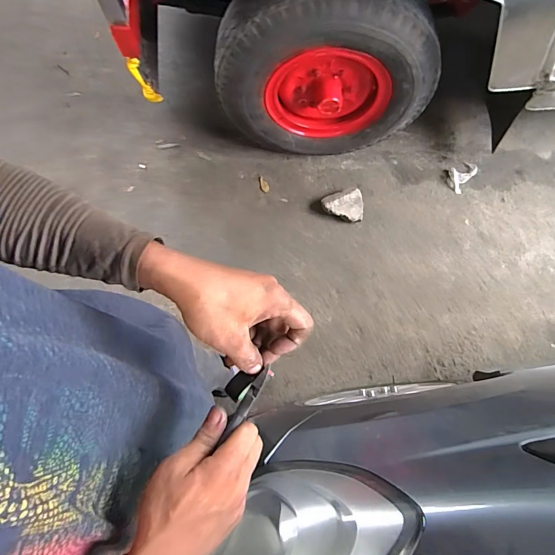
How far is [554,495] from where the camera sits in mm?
447

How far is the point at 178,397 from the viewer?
0.45 metres

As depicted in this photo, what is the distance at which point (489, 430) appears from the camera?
22.22 inches

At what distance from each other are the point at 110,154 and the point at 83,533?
1636 mm

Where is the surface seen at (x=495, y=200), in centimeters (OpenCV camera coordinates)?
(102.5, -35.9, 163.1)

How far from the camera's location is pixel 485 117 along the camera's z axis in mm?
1771

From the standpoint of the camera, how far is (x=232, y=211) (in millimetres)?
1542

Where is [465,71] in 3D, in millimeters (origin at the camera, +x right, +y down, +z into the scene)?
(874, -953, 1608)

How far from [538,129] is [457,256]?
865 mm

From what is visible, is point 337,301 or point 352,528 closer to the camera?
point 352,528

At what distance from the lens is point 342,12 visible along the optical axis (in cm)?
95.0

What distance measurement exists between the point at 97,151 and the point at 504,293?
187.2 centimetres

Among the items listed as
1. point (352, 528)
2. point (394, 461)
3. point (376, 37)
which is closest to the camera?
point (352, 528)

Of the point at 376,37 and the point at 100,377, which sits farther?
the point at 376,37

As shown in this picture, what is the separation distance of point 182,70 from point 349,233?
3.651 ft

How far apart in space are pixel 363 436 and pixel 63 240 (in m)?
0.53

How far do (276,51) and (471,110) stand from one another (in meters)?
1.17

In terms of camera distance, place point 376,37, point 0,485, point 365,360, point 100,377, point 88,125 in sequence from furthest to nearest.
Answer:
1. point 88,125
2. point 365,360
3. point 376,37
4. point 100,377
5. point 0,485

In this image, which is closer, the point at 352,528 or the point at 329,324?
the point at 352,528

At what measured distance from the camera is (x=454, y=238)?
1.58 meters

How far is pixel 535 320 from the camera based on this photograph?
1.51 metres

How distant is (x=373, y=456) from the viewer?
1.887 ft

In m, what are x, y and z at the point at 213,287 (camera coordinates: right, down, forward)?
(-0.052, 0.008, 0.327)
